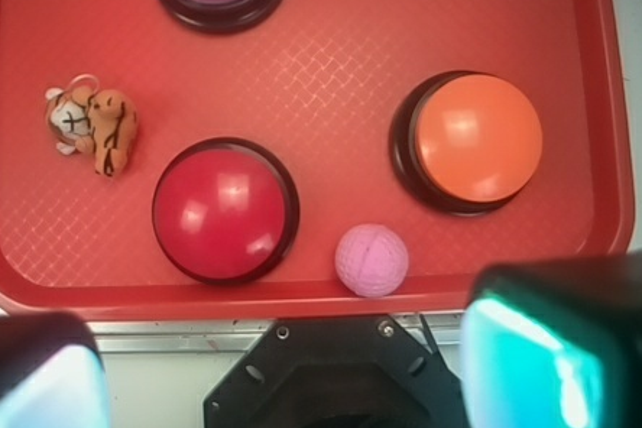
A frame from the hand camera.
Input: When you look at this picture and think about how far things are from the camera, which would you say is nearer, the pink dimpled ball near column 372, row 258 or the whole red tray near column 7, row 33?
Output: the pink dimpled ball
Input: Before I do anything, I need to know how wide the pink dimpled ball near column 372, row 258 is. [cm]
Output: 4.1 centimetres
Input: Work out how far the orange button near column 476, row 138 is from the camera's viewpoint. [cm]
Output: 26.1 centimetres
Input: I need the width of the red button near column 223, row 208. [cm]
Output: 8.2 centimetres
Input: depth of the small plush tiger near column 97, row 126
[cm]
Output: 26.9 centimetres
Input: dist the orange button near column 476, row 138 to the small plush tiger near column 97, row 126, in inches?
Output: 8.4 inches
